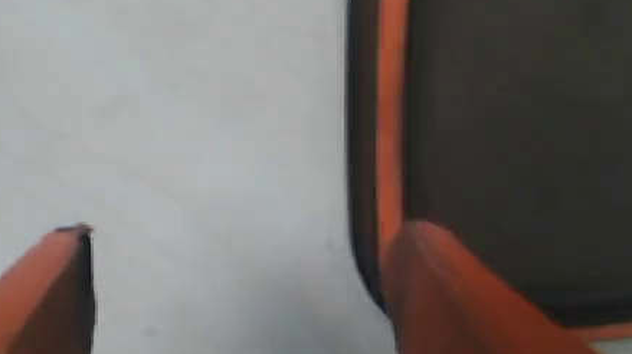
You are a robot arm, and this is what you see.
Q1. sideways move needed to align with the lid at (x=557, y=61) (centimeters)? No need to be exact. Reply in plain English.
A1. To line the gripper up with the lid at (x=557, y=61), it needs to move 8 centimeters to the right.

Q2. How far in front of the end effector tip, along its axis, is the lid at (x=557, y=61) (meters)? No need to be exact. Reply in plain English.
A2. Moving straight along its axis, the tool tip reaches the level of the lid at (x=557, y=61) after 0.07 meters.

